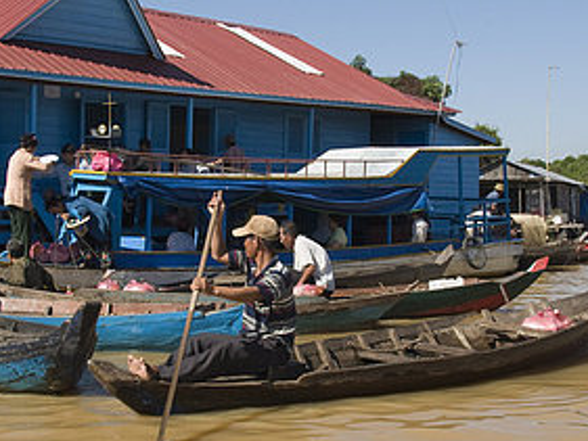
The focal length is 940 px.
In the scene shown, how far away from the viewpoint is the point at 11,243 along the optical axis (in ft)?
44.5

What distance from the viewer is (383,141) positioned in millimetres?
25061

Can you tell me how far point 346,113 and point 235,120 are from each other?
12.3 feet

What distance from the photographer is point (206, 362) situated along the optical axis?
7839 mm

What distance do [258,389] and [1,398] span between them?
2646 millimetres

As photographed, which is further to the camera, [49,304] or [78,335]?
[49,304]

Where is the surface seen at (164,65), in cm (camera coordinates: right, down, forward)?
(-268, -319, 1938)

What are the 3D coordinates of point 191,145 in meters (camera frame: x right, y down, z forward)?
(-2.12, -1.55, 19.39)

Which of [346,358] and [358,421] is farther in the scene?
[346,358]

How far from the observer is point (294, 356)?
8733 mm

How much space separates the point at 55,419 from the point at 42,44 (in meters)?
11.3

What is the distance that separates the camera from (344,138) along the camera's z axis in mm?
23734

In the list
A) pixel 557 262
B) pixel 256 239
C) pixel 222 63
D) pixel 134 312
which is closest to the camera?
pixel 256 239

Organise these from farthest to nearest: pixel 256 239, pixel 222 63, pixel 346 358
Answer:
pixel 222 63, pixel 346 358, pixel 256 239

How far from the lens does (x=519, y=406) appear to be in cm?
883

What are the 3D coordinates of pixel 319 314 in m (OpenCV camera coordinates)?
(0.32, 1.22, 12.25)

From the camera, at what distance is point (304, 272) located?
1077 centimetres

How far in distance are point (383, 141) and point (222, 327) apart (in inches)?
614

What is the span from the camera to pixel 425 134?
24.7 metres

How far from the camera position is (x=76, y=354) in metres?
8.48

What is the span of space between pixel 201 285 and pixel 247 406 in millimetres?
1313

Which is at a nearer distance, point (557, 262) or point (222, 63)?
point (222, 63)

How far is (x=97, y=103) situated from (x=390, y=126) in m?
9.26
